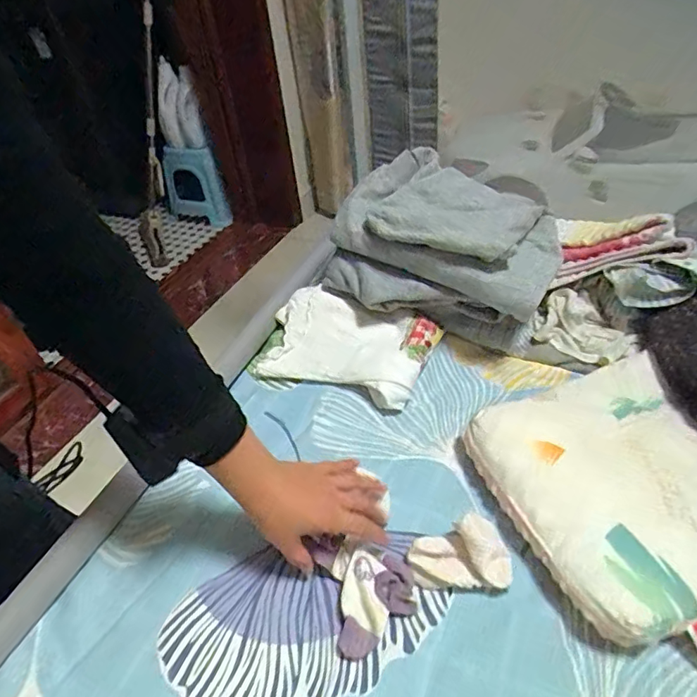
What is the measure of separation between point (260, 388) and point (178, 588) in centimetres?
25.6

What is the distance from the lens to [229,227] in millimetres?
2038

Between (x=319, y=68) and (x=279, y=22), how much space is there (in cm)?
20.6

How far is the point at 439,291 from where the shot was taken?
0.647 metres

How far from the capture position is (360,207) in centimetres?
67.9

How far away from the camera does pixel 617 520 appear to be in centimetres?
47.2

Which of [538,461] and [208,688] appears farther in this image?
[538,461]

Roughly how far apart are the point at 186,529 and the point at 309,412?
0.191 meters

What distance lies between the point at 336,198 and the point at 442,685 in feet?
5.824

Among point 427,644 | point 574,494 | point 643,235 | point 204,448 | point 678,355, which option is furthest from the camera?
point 643,235

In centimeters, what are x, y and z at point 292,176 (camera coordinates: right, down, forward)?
(-21.6, -66.4, 196.3)

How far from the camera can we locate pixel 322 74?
177.2cm

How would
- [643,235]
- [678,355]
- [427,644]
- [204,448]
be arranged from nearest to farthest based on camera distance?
[204,448] < [427,644] < [678,355] < [643,235]

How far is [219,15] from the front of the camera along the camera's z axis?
1715mm

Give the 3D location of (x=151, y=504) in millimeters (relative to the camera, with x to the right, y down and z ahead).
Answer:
(-212, 168, 550)

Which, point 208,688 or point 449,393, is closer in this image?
point 208,688

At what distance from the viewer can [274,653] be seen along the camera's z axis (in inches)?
18.05

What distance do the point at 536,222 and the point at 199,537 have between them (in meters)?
0.554

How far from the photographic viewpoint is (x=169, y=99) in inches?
73.91

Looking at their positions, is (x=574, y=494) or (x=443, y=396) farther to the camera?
(x=443, y=396)

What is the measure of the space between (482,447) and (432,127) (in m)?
0.549

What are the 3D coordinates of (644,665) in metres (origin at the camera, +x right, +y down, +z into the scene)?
(0.253, 0.271, 0.435)

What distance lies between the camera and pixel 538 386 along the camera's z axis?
2.170ft
